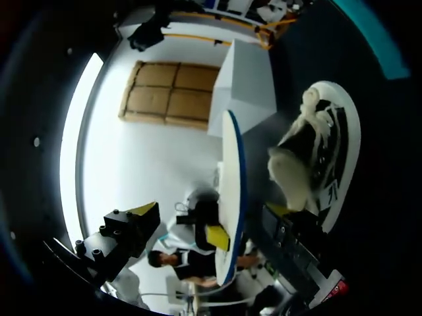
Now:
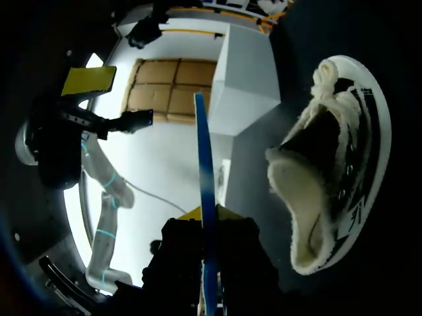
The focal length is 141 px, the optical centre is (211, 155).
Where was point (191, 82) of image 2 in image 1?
[190, 87]
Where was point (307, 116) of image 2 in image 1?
[296, 126]
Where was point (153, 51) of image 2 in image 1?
[153, 53]
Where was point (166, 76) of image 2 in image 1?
[165, 80]
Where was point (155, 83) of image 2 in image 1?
[154, 86]
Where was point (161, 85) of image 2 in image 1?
[161, 88]
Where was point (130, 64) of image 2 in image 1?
[130, 66]
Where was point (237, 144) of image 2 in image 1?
hidden
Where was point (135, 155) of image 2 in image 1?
[133, 156]
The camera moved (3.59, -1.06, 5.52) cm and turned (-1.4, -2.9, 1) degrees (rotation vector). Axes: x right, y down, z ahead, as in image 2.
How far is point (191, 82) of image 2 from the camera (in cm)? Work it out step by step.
Match in image 1: (190, 87)
Lens distortion: too large to triangulate
Depth by eye ≈ 134.3 cm
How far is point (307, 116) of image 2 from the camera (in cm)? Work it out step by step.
Match in image 1: (296, 126)
Lens distortion: too large to triangulate
Depth by eye ≈ 10.3 cm
